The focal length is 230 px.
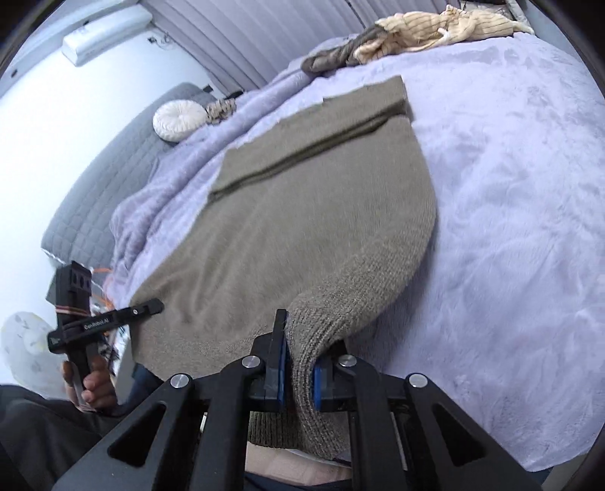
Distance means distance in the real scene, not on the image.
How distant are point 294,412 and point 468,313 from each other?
4.15 inches

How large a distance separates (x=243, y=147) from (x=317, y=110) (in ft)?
0.66

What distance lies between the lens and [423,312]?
0.12m

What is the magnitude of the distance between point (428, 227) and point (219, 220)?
1.030ft

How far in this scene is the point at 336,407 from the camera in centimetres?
6.7

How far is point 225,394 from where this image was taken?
0.205ft

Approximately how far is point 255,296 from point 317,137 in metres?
0.26

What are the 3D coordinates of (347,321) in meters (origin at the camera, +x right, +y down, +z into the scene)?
(0.024, 0.030, 0.105)

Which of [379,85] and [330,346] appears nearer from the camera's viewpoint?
[330,346]

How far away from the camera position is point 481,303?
9.9 cm

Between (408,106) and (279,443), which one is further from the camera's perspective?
(408,106)

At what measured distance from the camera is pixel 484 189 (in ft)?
0.42

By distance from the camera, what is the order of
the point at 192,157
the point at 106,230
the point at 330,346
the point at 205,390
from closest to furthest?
the point at 205,390
the point at 330,346
the point at 192,157
the point at 106,230

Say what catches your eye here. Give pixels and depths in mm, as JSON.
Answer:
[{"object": "grey headboard", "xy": [106, 177], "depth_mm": 920}, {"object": "round white cushion", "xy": [177, 121], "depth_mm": 1136}]

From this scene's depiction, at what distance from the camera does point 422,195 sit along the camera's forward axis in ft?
0.51

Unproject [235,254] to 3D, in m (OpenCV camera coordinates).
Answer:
(-0.075, -0.003, 0.275)

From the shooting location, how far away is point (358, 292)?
4.62 inches

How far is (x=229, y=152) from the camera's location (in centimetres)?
51.9
